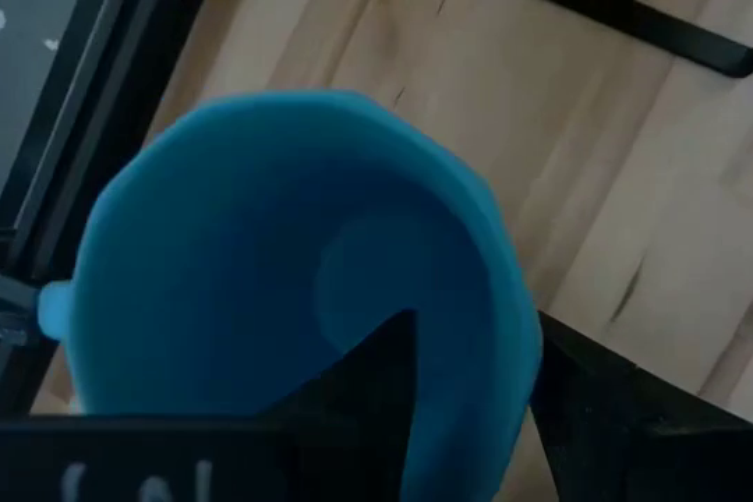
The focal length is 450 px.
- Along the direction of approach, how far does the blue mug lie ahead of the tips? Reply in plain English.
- The axial distance from the jaws to the blue mug is 2.6 centimeters.
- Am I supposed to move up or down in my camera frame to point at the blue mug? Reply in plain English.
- For the jaws to point directly at the blue mug, the camera frame direction is up.
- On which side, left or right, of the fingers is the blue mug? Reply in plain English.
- To bring the tool in line with the blue mug, nudge it left.
